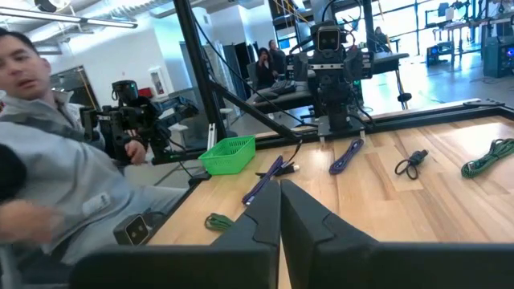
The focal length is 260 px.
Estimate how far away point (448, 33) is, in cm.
437.1
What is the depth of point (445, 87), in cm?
411.3
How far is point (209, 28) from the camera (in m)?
4.674
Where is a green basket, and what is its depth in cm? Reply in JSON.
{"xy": [226, 159], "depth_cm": 65.2}
